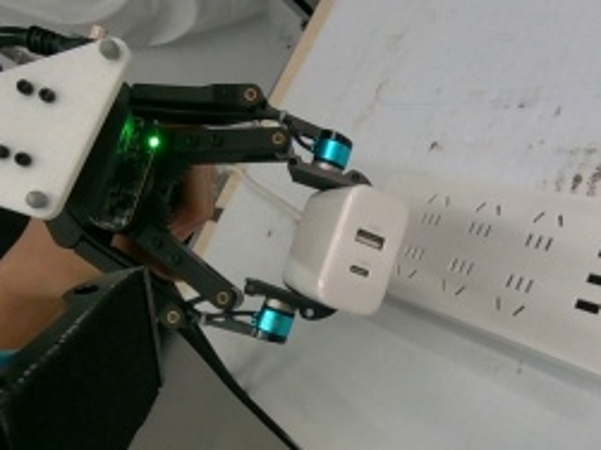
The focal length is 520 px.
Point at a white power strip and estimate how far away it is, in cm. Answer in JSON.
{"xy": [525, 264], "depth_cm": 28.4}
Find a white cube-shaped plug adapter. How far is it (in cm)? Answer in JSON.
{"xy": [345, 245], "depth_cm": 19.2}
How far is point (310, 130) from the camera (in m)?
0.226
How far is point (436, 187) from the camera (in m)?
0.356
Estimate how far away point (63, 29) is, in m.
1.587
